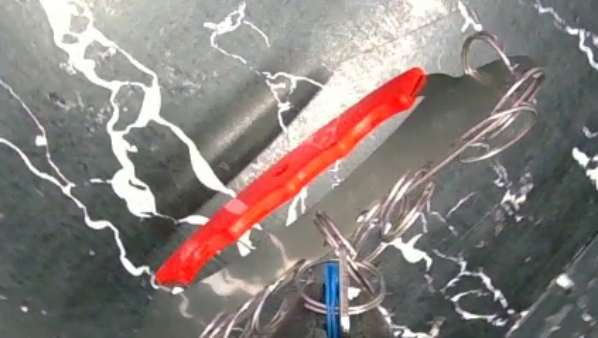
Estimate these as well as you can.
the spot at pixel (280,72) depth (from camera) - 25.3cm
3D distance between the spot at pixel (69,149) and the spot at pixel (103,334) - 7.5cm
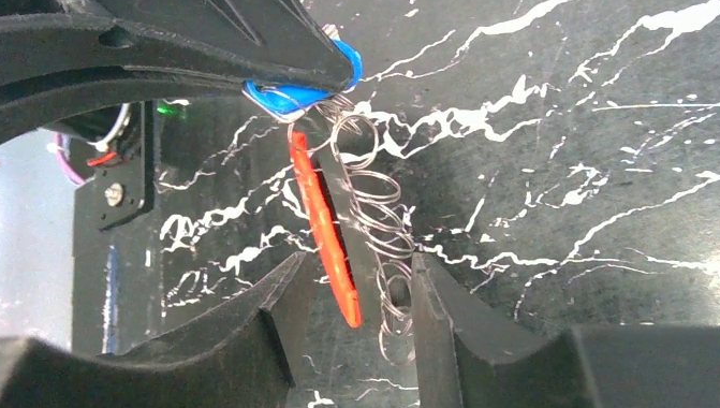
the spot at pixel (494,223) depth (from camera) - 21.1cm
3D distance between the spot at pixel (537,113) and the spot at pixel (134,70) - 16.3cm
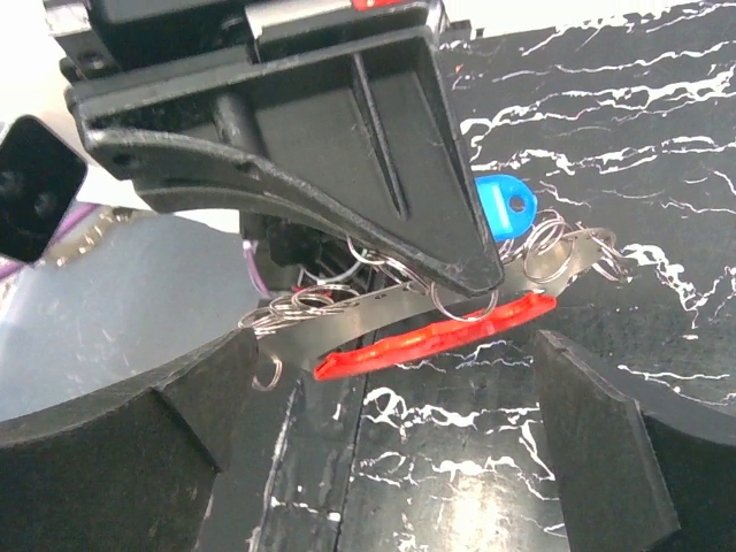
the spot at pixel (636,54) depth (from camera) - 41.6cm
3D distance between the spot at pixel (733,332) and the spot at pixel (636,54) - 25.9cm
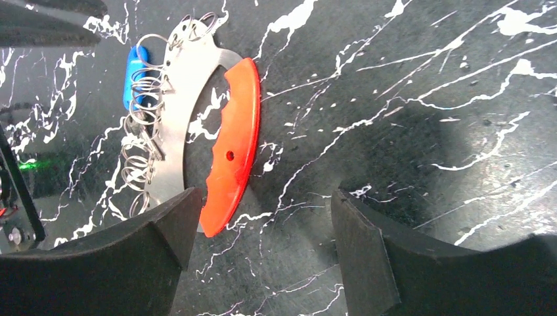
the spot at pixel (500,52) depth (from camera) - 11.6cm
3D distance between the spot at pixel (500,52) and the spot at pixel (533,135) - 3.6cm
